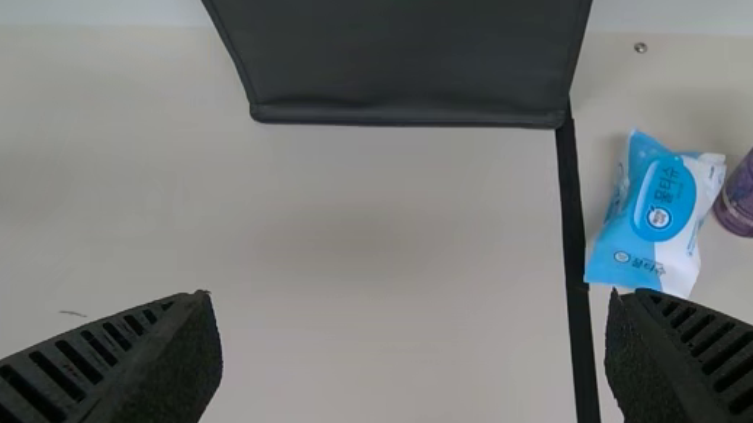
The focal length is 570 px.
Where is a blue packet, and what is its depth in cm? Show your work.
Pixel: (665, 191)
Edge pixels: (609, 205), (699, 230)
Size in the image = sqrt((699 - 609)^2 + (230 - 205)^2) = 93 px
True size: about 7.2 cm
Distance = focal length * true size / size in the image = 570 * 7.2 / 93 = 44.1 cm
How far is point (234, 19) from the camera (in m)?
0.436
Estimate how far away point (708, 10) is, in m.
0.570
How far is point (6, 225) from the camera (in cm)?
48.7
